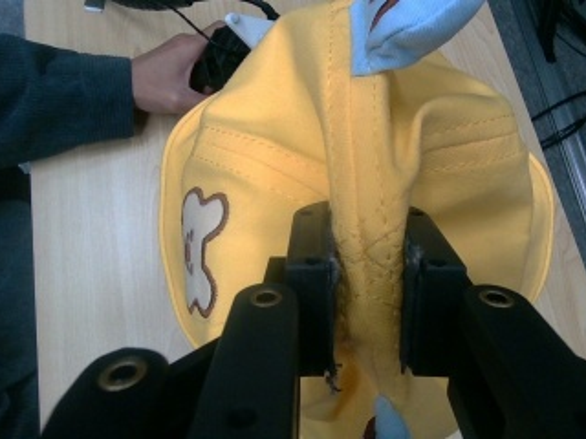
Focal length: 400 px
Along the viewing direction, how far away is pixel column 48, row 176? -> 0.434 m.
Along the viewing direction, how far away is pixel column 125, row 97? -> 0.409 m.
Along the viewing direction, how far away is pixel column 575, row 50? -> 1.334 m.
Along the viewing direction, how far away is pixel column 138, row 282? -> 0.414 m.
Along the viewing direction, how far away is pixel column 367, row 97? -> 0.084 m.
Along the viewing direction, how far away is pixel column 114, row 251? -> 0.420 m.
